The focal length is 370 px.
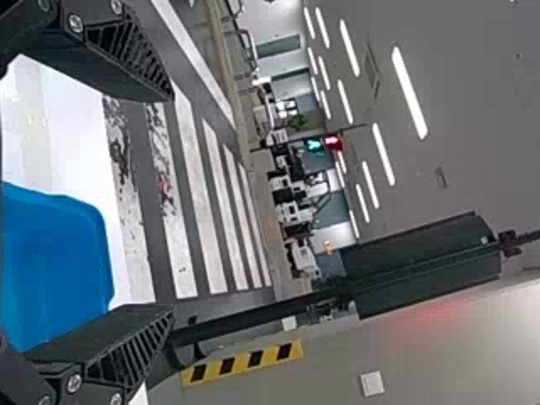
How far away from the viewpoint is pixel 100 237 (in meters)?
0.50

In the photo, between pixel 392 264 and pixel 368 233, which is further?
pixel 368 233

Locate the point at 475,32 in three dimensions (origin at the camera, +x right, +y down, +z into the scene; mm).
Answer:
(1685, -1400, 2832)

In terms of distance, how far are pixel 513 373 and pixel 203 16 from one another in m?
7.23

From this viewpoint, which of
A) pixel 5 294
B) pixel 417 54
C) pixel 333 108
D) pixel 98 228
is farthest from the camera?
pixel 333 108

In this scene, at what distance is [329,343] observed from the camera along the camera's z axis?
229.5 centimetres

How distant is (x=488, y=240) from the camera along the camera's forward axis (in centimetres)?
161.0

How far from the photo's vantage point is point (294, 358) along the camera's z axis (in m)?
2.31

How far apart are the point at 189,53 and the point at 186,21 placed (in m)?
0.69

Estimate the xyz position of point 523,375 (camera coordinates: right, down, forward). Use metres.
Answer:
(1.521, 1.041, 2.039)

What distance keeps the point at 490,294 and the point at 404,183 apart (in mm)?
3984

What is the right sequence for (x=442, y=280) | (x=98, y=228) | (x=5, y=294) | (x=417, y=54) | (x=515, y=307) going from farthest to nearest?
(x=417, y=54) > (x=515, y=307) > (x=442, y=280) > (x=98, y=228) > (x=5, y=294)

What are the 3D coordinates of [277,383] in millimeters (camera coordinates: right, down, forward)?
(52, 1136, 2296)

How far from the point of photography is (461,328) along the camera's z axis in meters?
2.17

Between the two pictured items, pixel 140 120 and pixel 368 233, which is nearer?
pixel 140 120

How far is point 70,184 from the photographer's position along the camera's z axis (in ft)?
1.93

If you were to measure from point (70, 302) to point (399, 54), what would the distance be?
5016mm

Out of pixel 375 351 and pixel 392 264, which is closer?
pixel 392 264

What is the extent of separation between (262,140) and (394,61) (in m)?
3.74

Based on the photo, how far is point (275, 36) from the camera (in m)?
8.49

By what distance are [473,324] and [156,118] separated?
287.4 centimetres

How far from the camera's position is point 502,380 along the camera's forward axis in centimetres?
205.6

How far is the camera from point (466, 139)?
3415 millimetres
